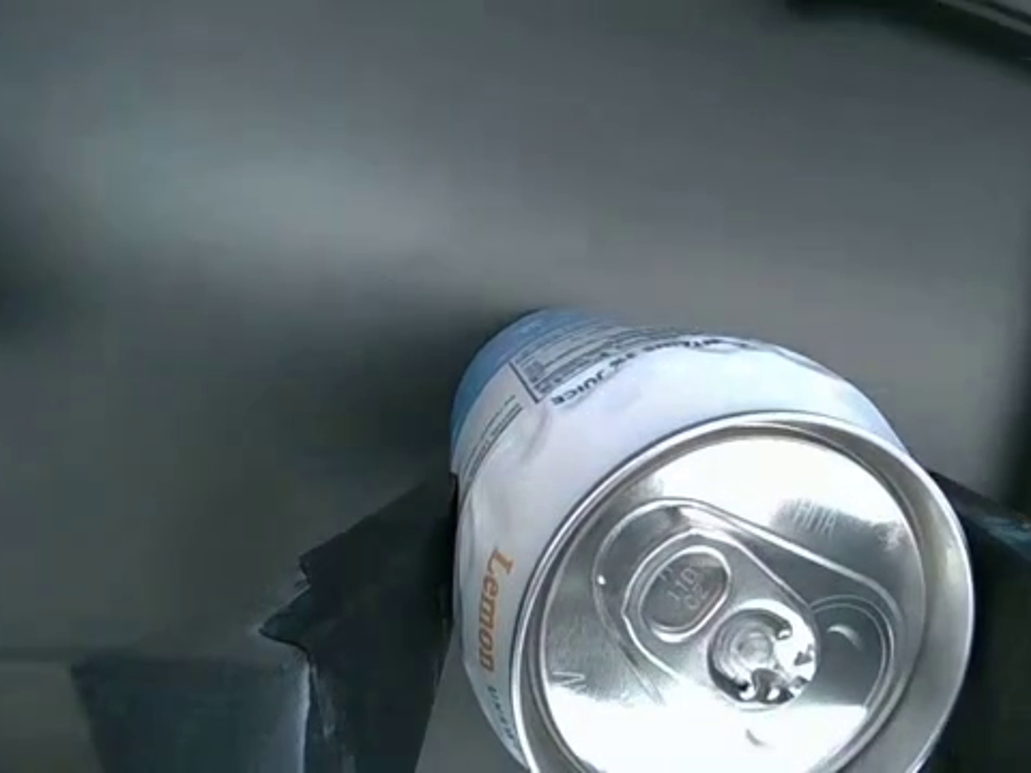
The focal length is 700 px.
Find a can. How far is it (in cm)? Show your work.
Position in the image: (712, 598)
Endpoints: (458, 541), (963, 541)
Size in the image = 963 - 458 = 505 px
True size ≈ 5.8 cm
Distance = focal length · true size / size in the image = 700 · 5.8 / 505 = 8.0 cm
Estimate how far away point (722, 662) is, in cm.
7.9
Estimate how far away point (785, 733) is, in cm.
8.2
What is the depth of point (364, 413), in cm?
16.8
